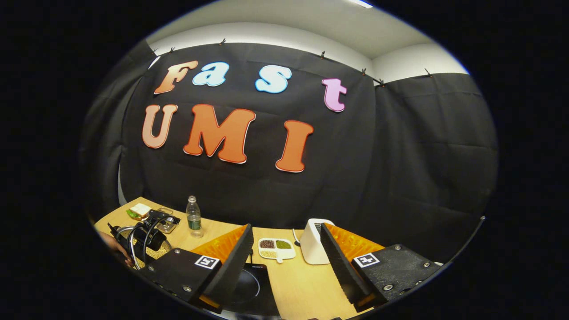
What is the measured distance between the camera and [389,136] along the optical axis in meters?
0.84

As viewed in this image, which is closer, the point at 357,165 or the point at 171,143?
the point at 171,143

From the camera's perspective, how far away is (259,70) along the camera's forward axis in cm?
67.7

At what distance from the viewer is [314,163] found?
0.81 meters

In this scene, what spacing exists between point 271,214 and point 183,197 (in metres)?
0.53

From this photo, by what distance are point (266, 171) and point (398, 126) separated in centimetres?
100.9

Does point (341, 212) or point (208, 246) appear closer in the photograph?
point (208, 246)

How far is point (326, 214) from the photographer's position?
877 mm

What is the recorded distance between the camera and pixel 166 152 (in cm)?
57.3

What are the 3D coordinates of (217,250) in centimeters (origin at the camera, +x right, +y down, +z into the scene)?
(-5.1, 7.4, 7.8)

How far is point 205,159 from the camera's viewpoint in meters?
0.65

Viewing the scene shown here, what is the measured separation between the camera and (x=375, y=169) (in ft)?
2.93

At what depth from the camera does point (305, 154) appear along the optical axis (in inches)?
30.95

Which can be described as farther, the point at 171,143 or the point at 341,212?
the point at 341,212

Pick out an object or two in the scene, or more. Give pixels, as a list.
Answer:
- cooktop (249, 284)

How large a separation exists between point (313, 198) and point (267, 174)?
0.33 meters

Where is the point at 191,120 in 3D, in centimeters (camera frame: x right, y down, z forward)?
(-49.5, -25.7, 60.2)

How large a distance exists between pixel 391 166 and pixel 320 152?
544 millimetres
